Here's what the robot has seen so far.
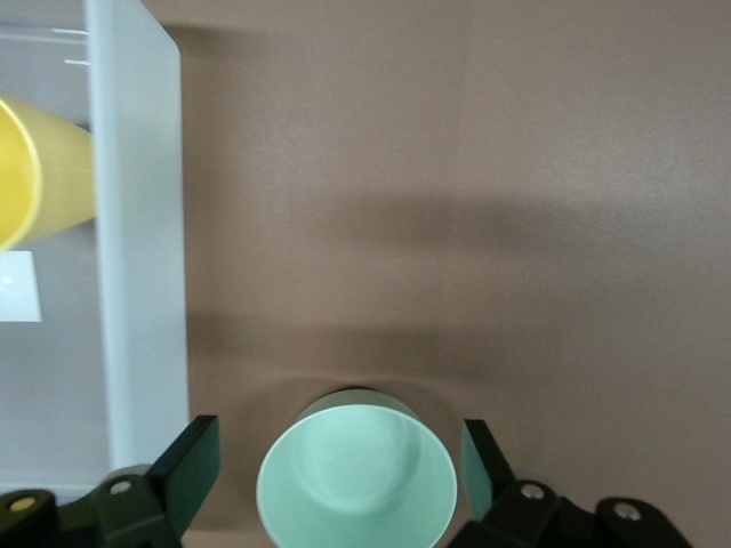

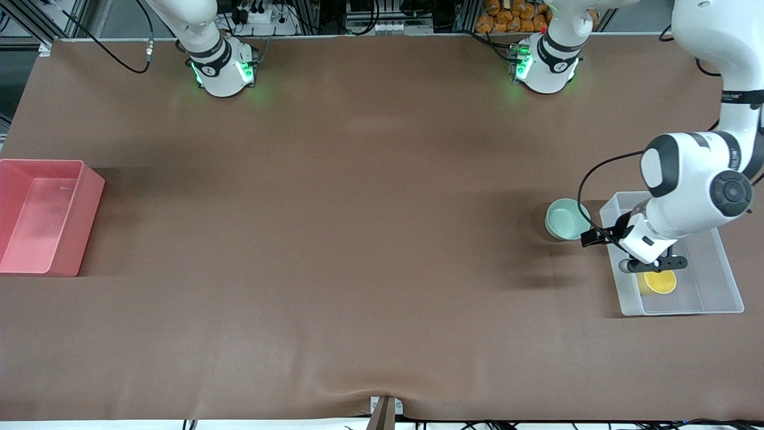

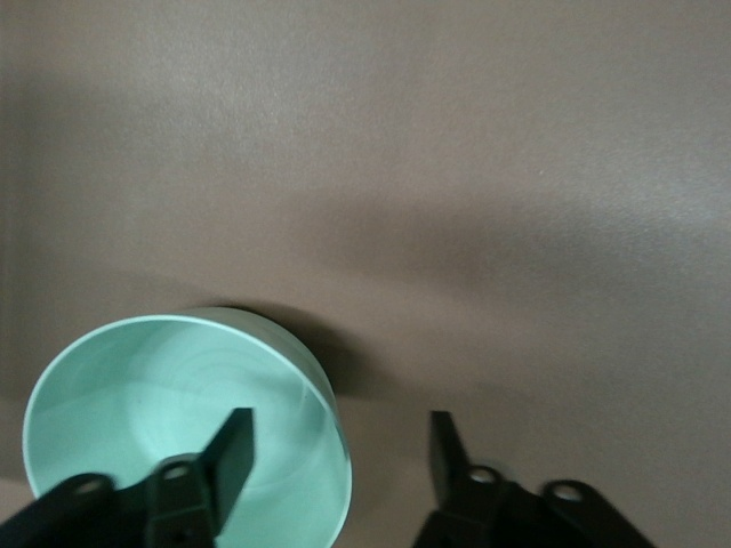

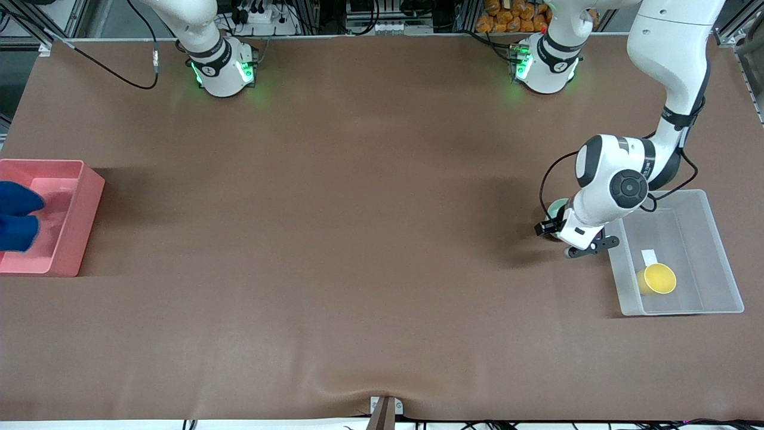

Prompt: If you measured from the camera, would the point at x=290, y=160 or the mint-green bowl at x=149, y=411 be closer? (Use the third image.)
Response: The point at x=290, y=160

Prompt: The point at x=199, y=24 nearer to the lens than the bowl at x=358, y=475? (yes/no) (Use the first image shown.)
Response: Yes

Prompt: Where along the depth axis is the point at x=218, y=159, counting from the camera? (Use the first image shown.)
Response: 10.4 inches

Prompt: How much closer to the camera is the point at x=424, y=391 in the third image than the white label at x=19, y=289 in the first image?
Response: 3.2 inches

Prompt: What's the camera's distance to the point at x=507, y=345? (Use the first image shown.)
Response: 11.6 inches

